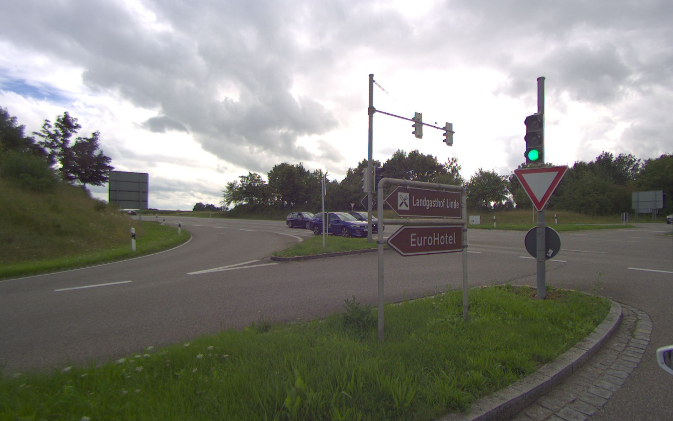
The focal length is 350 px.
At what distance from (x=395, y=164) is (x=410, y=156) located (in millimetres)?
3538

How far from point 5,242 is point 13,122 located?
106ft

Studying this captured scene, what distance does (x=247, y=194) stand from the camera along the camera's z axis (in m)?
77.1

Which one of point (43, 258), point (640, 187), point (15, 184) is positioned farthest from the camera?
point (640, 187)

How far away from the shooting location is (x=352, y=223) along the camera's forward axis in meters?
20.6

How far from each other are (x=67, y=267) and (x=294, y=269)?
7223 mm

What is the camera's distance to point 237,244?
16397 mm

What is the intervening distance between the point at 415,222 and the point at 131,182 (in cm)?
4178

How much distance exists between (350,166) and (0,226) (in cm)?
6262

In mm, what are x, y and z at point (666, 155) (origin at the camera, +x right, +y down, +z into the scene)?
(48892, -8232, 51597)

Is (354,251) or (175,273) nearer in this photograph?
(175,273)

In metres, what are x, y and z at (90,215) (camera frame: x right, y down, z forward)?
(-15.21, 0.16, 21.10)

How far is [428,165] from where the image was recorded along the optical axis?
2730 inches

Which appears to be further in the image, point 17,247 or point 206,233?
point 206,233

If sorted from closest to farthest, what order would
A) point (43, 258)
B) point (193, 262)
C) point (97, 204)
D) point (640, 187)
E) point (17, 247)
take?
1. point (193, 262)
2. point (43, 258)
3. point (17, 247)
4. point (97, 204)
5. point (640, 187)

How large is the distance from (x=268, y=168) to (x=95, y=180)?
3642cm

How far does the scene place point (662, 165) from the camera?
49917 mm

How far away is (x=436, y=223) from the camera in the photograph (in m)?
4.32

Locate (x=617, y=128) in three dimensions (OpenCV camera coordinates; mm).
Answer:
(4350, -1273, 5395)

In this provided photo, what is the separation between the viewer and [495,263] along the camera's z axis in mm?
10149

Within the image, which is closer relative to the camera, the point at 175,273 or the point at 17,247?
the point at 175,273

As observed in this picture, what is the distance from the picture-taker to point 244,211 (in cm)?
7617

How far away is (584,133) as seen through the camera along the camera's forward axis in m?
5.63
